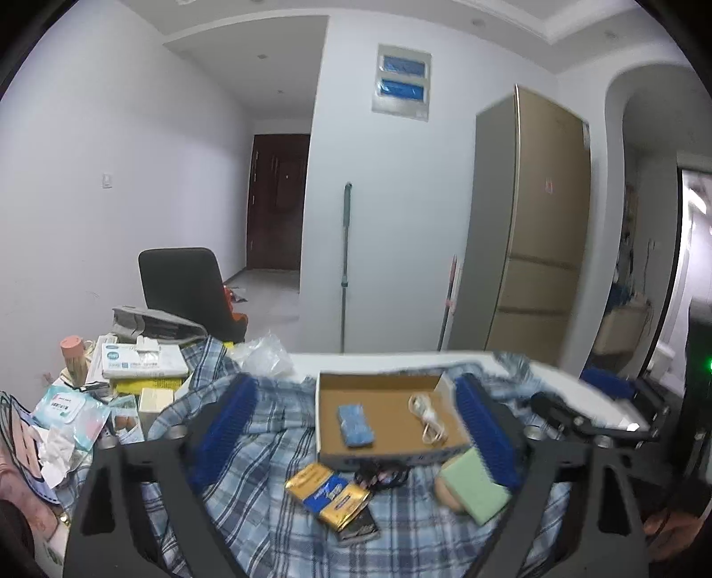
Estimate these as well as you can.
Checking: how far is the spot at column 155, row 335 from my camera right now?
1.5 ft
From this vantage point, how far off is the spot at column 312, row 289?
5.0 ft
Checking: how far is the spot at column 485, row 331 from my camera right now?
4.0 ft
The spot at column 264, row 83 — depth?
7.0 ft
